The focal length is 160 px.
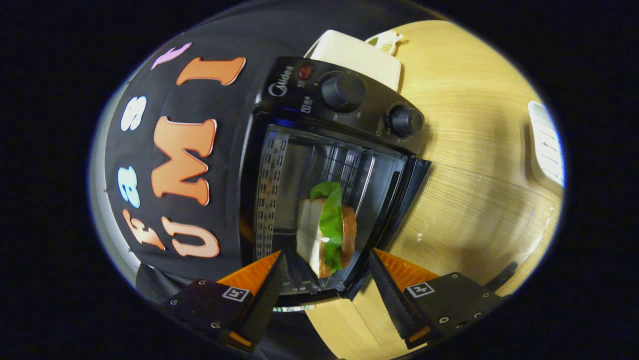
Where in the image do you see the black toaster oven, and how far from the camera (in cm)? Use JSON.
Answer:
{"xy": [344, 100], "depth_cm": 9.8}

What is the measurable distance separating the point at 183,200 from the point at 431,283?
0.752 m

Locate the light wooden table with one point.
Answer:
(474, 175)

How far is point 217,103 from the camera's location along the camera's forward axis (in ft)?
1.312

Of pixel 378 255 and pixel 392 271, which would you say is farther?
pixel 378 255

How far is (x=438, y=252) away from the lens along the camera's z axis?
14.0 centimetres

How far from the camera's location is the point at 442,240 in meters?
0.139

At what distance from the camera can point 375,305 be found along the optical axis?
20.0 cm

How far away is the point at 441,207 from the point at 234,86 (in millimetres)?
658

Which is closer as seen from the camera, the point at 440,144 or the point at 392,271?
the point at 392,271

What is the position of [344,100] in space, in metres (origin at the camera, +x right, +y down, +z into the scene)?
(0.014, -0.069, 0.098)

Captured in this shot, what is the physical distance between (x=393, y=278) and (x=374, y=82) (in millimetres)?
179

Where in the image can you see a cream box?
[357, 55]

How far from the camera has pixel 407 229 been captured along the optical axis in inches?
7.56

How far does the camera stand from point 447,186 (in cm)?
14.6

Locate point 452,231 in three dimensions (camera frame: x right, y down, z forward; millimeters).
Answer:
(138, 55, 131)

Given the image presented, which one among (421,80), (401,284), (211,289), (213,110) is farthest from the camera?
(213,110)

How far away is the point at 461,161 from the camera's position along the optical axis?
5.07 inches

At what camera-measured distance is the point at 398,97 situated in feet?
0.413

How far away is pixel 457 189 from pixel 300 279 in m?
0.257
